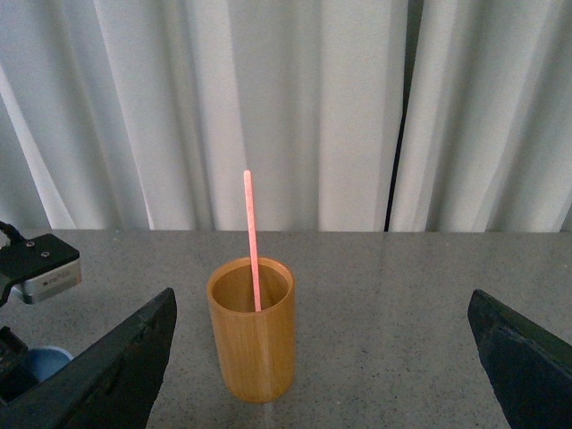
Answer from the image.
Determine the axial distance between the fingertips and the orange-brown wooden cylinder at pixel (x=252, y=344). 0.139 m
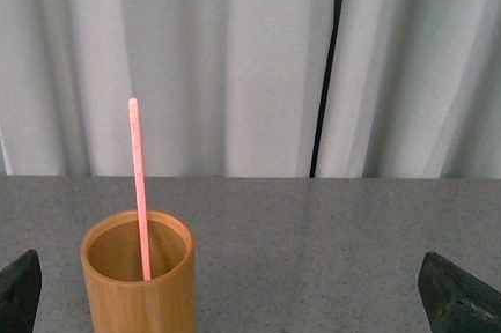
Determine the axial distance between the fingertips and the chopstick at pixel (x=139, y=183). 0.217 m
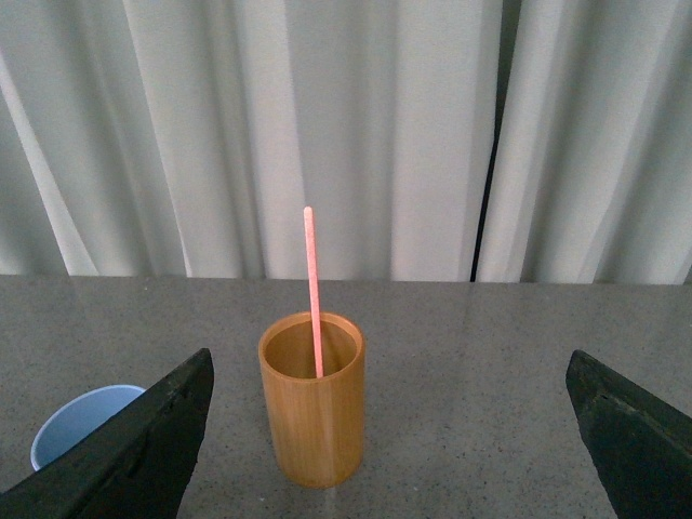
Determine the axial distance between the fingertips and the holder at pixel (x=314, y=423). 0.140 m
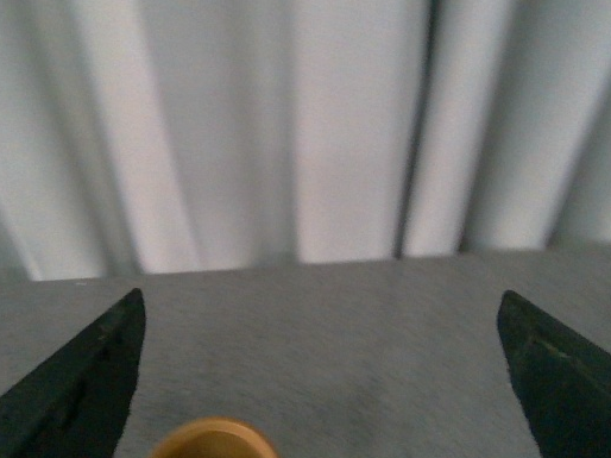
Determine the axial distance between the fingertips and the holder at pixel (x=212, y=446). 0.092 m
